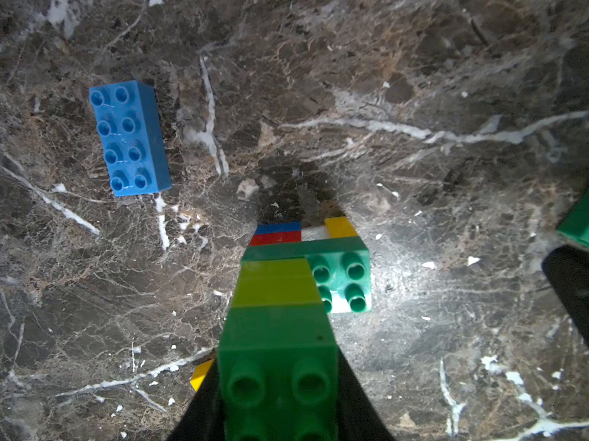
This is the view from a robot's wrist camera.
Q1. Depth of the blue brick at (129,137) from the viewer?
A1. 0.145 meters

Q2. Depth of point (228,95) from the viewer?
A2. 0.157 meters

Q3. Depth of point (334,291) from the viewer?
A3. 0.125 meters

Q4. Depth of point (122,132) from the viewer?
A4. 0.144 meters

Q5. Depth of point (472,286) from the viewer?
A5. 0.188 meters

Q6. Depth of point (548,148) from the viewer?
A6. 0.164 meters

